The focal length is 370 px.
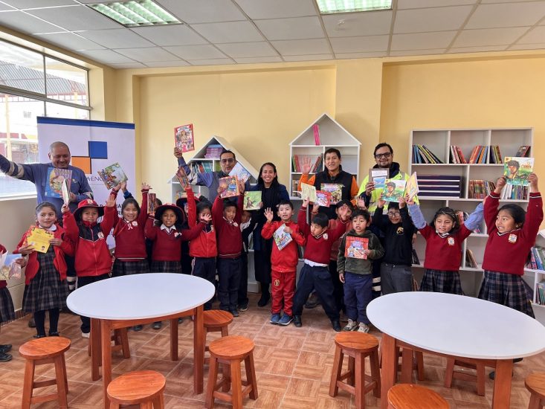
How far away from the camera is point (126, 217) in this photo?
3607 mm

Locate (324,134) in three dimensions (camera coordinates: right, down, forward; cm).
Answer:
(73, -97, 519)

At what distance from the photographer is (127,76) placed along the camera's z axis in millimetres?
5766

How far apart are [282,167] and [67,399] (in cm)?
386

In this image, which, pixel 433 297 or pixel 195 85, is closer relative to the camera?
pixel 433 297

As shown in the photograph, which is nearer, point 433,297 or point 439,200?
point 433,297

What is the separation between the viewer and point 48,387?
2.68 metres

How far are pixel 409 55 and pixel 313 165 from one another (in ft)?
6.10

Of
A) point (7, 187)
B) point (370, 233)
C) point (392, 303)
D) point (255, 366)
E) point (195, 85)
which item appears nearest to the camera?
point (392, 303)

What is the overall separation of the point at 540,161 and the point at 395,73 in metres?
2.16

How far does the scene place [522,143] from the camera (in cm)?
462

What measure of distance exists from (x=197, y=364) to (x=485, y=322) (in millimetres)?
1858

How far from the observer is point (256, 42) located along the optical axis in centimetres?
441

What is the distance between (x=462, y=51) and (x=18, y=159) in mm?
5650

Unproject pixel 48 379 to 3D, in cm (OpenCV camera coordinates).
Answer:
(-165, 129, 274)

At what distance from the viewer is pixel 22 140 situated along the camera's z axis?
462 cm

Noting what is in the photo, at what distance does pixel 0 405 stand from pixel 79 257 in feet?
4.18

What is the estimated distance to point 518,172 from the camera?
9.38 feet

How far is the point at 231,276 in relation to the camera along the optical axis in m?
3.99

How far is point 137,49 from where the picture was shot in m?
4.77

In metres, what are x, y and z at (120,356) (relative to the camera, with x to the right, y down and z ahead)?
(-1.29, 1.29, 3.15)

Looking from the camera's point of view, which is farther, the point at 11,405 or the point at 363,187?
the point at 363,187

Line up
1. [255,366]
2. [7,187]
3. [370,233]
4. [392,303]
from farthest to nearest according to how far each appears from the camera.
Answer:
[7,187]
[370,233]
[255,366]
[392,303]
